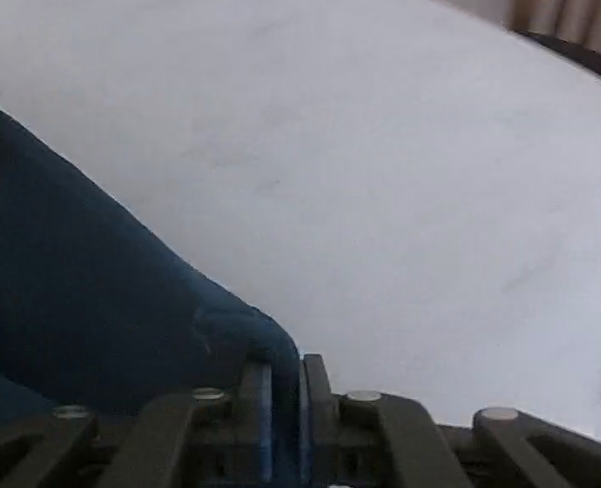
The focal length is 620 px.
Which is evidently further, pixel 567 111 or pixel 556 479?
pixel 567 111

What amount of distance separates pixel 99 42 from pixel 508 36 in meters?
0.274

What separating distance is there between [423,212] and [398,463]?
0.746 ft

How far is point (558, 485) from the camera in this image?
69mm

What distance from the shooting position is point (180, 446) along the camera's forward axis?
0.082 m

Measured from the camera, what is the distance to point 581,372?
0.799 feet

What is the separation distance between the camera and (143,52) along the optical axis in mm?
378

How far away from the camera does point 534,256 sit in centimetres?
28.0

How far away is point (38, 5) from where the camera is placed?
0.423 meters

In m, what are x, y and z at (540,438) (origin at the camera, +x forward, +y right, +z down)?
(0.085, 0.036, 0.029)

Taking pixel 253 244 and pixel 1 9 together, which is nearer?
pixel 253 244

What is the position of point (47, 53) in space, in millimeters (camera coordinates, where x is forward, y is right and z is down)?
(383, -171, -128)

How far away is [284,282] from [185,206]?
0.215 feet

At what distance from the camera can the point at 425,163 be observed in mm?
316

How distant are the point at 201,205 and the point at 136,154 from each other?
0.176 feet

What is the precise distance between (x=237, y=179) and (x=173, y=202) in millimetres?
35

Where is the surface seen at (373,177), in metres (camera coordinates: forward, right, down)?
(0.311, 0.036, -0.033)

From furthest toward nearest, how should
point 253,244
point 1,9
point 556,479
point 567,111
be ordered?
point 1,9, point 567,111, point 253,244, point 556,479

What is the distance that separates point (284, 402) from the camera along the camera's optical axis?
125 mm

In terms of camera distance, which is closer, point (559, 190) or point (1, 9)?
point (559, 190)

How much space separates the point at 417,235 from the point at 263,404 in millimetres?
193

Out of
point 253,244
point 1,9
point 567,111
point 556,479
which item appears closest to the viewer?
point 556,479

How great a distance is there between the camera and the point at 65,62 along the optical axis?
37.5 cm
